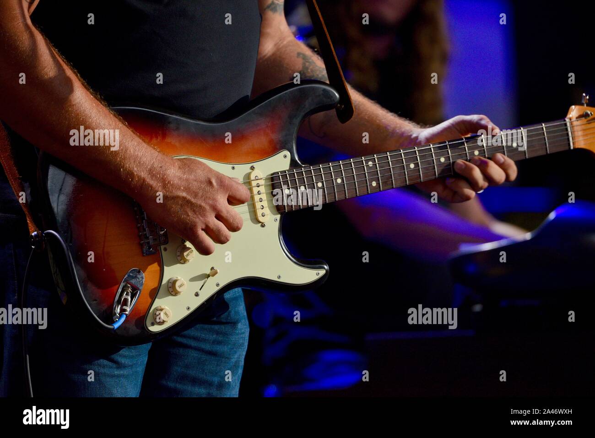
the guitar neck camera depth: 103.5 centimetres
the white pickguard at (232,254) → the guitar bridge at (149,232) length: 12.1 centimetres
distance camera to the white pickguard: 93.3 centimetres
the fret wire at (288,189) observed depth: 97.1 centimetres
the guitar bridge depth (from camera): 88.0 centimetres
